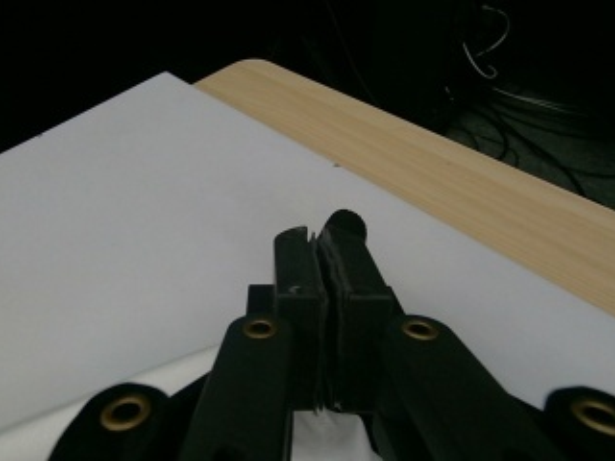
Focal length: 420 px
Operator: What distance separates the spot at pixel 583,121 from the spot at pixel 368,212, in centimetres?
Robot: 142.2 centimetres
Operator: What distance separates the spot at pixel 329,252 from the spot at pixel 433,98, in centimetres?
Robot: 127.2 centimetres
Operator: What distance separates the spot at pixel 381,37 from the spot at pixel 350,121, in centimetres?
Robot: 95.5 centimetres
